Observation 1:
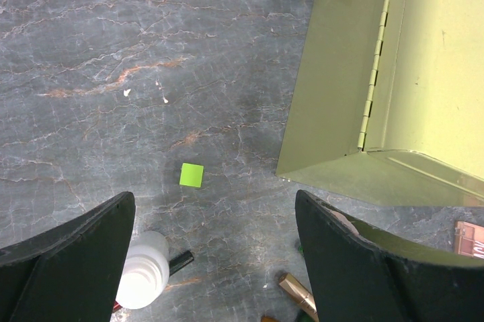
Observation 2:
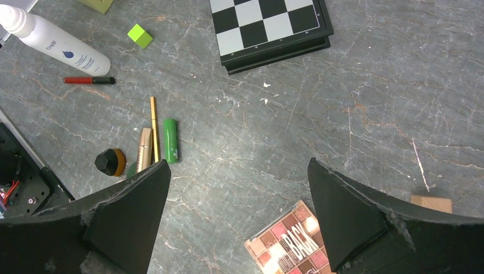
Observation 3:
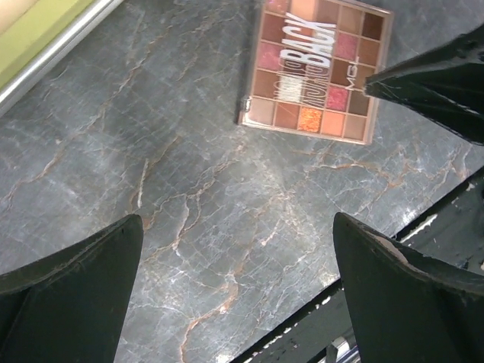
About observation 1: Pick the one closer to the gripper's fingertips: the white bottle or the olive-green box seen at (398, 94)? The white bottle
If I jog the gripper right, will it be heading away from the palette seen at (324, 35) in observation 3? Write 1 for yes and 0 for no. 0
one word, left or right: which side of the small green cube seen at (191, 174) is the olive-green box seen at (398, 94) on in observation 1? Right
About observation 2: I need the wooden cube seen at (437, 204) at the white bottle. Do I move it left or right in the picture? Left
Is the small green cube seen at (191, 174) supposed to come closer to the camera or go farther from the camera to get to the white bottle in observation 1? Closer
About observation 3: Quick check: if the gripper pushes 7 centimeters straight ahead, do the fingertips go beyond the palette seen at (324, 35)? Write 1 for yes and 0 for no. 0
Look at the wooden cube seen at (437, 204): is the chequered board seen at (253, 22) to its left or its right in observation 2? Left
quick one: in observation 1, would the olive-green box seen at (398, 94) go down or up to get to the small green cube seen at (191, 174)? Down
